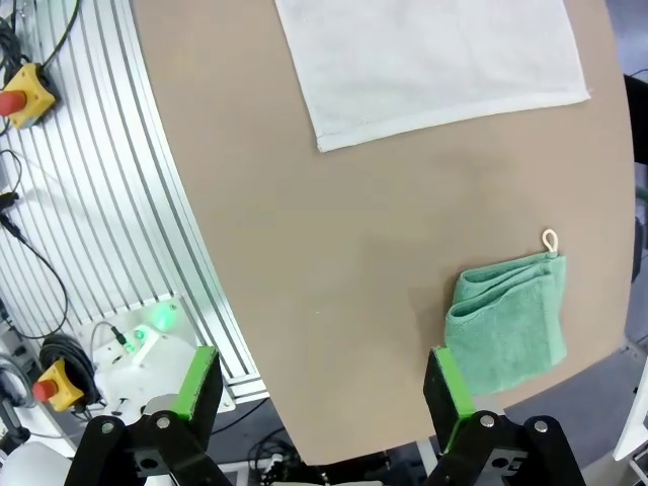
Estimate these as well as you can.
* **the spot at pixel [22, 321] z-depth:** 0.546 meters
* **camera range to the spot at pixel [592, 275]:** 0.439 meters
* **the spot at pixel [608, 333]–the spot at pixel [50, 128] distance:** 0.988 meters
